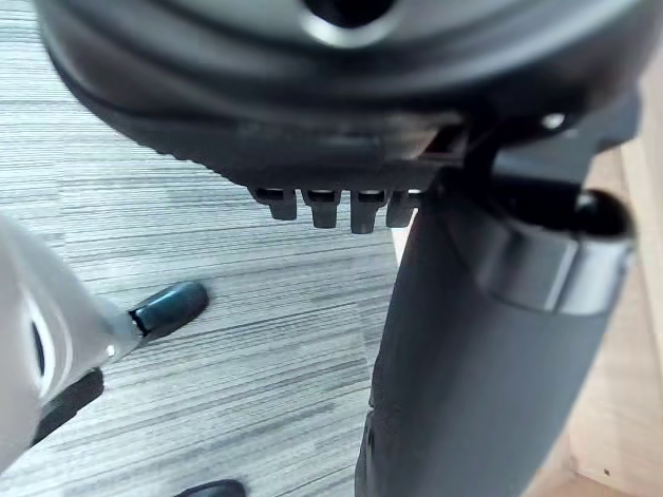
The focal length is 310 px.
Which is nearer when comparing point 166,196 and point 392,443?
point 392,443

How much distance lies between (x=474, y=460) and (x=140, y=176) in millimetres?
643

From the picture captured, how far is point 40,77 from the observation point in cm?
53.9

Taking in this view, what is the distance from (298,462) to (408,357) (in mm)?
649

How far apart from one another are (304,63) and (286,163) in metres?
0.021

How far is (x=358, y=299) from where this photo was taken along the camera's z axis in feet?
2.181

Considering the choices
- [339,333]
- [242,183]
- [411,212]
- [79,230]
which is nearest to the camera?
[242,183]

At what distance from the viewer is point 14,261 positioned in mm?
145

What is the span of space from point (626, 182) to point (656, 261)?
0.084 metres

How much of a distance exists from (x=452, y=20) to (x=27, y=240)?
21.2 cm

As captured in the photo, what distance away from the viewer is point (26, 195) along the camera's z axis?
50.8 cm

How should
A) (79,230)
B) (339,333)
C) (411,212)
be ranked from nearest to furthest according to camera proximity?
(411,212)
(79,230)
(339,333)

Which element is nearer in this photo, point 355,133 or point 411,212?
point 355,133

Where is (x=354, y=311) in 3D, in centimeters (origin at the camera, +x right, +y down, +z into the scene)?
(4.8, 13.5, 65.8)

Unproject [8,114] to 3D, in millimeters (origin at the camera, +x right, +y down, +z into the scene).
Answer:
(-504, -209, 516)

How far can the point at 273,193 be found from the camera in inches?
4.25

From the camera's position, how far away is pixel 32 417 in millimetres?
146

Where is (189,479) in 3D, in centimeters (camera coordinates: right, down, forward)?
(-23.6, 38.5, 51.6)

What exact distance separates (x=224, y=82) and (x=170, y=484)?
665mm

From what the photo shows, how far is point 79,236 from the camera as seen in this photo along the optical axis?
52.2 cm

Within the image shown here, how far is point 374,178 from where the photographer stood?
68 millimetres

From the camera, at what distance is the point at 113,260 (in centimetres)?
53.2

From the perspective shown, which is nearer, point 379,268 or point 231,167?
point 231,167
